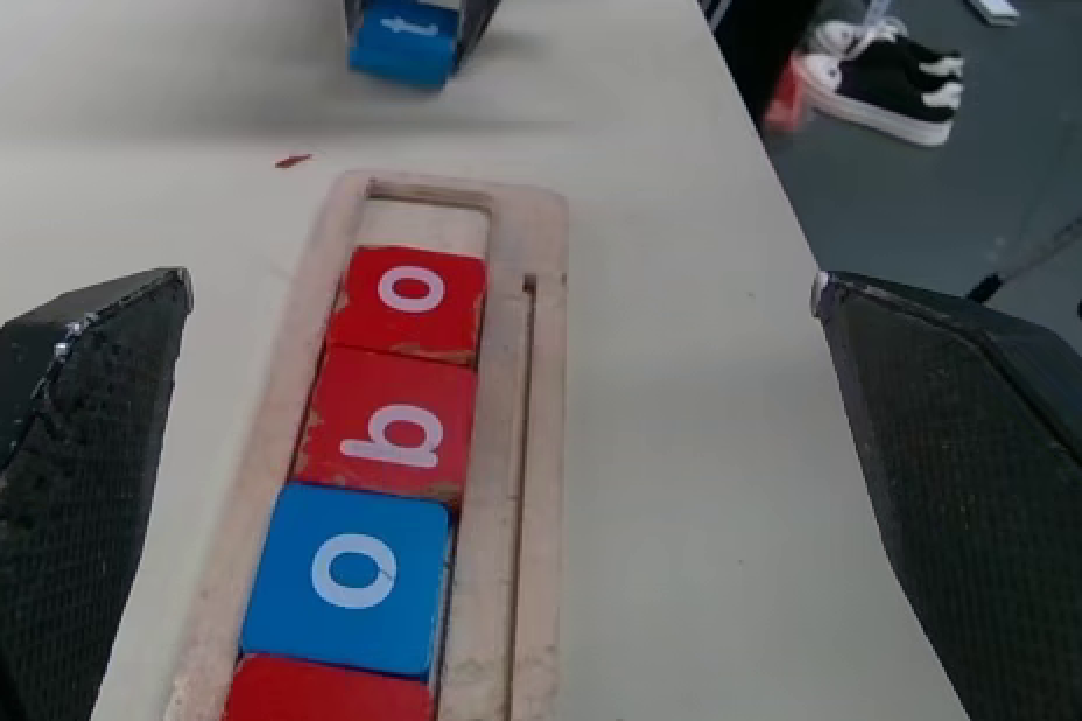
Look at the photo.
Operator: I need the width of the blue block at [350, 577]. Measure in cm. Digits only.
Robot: 3.1
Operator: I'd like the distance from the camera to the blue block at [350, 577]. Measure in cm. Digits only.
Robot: 15.6
